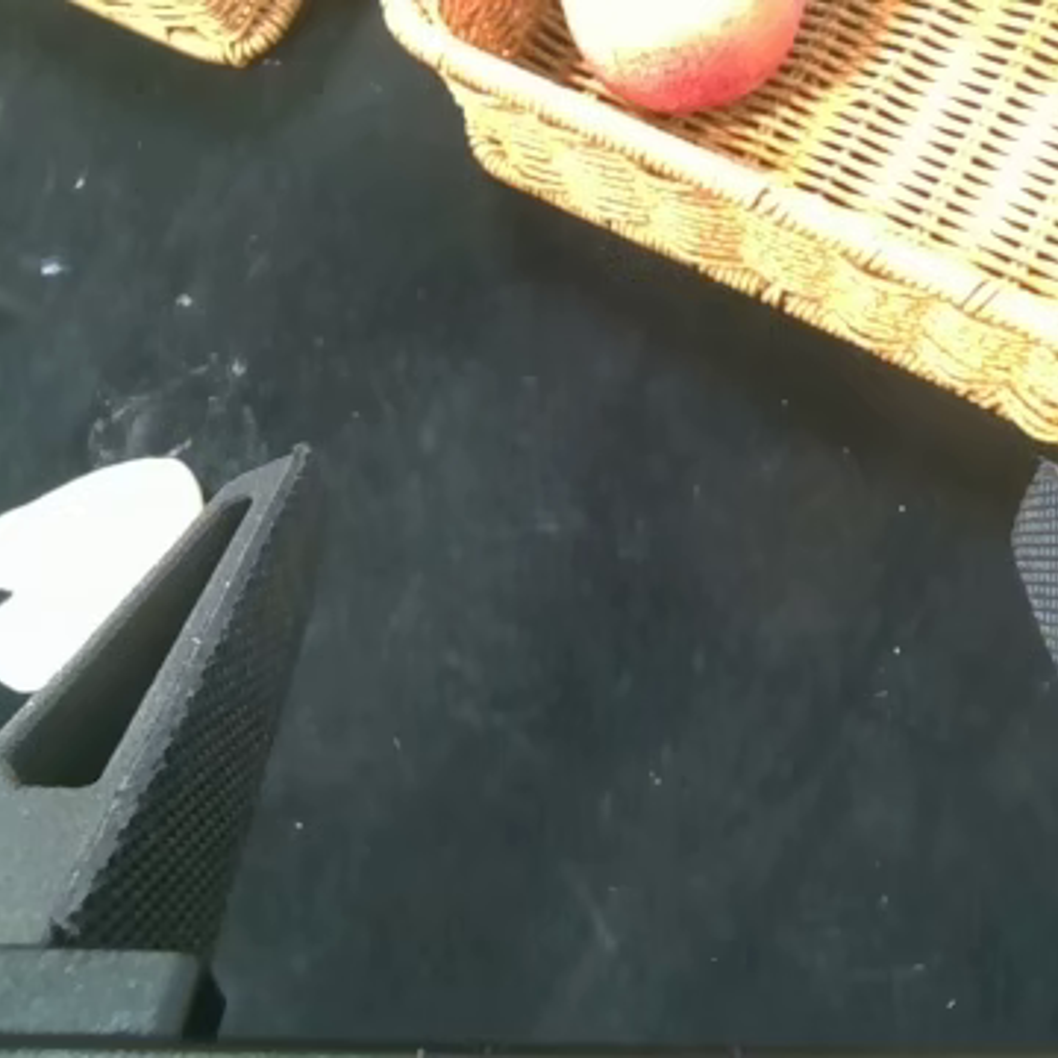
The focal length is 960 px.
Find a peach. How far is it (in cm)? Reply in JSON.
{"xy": [680, 54], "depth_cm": 26.5}
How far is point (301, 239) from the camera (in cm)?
34.1
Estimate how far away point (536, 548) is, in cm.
29.7
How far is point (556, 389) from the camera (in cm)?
30.5
